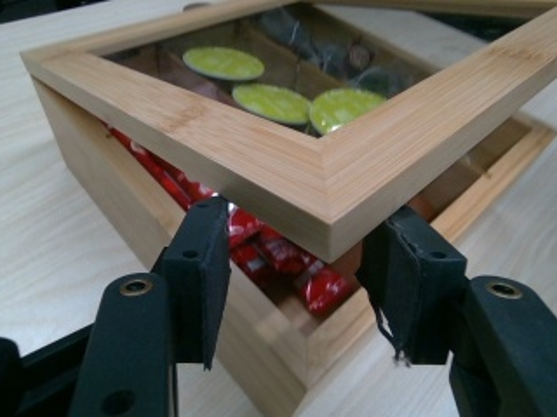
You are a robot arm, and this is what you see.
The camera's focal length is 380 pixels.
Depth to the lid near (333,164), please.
88 mm
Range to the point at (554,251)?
269 mm
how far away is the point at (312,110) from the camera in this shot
216 mm
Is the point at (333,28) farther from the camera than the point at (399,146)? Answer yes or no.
yes
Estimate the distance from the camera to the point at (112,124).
149 mm
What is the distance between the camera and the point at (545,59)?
146 mm
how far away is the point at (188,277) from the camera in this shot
71 mm
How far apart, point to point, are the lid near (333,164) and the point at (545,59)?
115 mm
